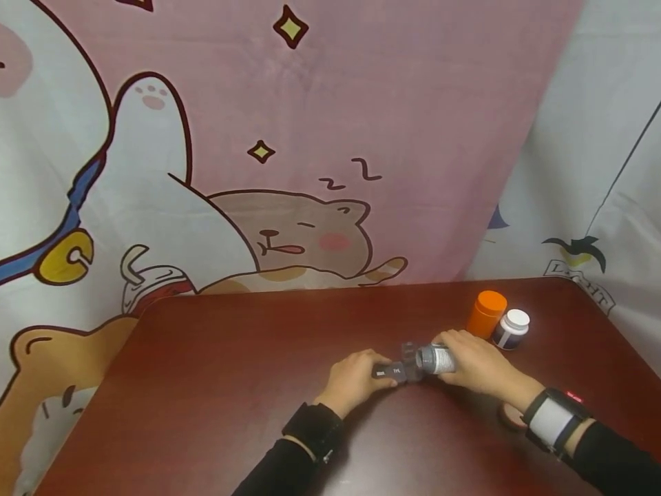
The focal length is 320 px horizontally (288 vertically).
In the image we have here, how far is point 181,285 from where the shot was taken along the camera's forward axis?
2.531 ft

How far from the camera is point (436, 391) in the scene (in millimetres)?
544

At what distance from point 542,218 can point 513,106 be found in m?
0.293

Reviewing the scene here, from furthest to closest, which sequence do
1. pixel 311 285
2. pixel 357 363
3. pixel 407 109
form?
pixel 311 285 → pixel 357 363 → pixel 407 109

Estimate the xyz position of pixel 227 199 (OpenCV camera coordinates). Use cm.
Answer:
(-17.8, -9.4, 58.2)

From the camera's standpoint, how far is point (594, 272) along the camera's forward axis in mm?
640

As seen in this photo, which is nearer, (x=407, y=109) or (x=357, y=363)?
(x=407, y=109)

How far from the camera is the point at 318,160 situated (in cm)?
52.2

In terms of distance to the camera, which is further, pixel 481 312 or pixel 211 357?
pixel 211 357

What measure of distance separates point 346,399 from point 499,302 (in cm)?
33.8

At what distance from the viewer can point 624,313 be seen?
1.918ft

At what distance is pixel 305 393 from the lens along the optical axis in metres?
0.561

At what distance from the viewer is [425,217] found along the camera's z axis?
0.608 metres

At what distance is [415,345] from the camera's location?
56.0 centimetres

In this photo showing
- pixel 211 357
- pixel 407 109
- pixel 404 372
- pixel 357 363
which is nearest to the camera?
pixel 407 109

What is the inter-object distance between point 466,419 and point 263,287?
0.508 metres

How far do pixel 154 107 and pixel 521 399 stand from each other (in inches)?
25.79

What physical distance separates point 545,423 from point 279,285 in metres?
0.568

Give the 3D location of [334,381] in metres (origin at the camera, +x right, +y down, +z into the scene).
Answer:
(0.007, 0.224, 0.485)

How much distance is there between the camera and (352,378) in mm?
476

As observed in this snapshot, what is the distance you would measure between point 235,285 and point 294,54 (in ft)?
1.753

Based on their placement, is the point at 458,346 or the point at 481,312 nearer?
the point at 458,346

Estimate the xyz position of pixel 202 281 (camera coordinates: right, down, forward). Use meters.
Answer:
(-0.286, 0.083, 0.754)
